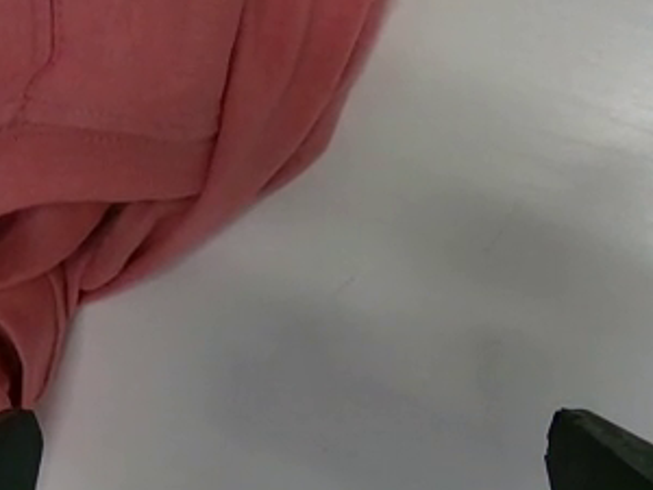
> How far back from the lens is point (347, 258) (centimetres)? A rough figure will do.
23 cm
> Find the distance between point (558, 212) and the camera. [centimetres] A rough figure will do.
21 cm
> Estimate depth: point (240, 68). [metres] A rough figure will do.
0.20 m
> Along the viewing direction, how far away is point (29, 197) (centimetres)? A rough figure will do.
21 cm
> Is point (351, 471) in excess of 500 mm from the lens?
nope
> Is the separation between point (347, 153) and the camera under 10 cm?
nope
